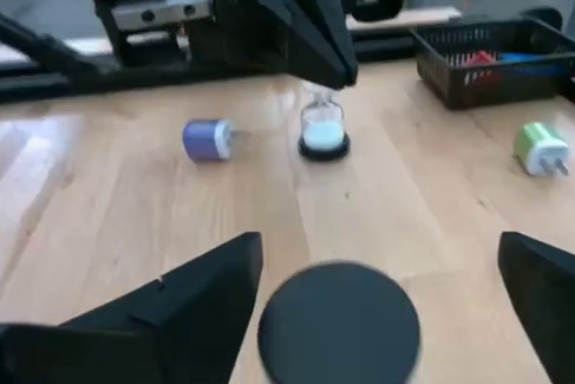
For the white-sand timer, what's the left/right correction for the gripper? Tell me briefly.
Best guess: 1.1 inches to the left.

What depth does the camera see the white-sand timer at? Answer in a sentence.
It's 12.7 inches away.

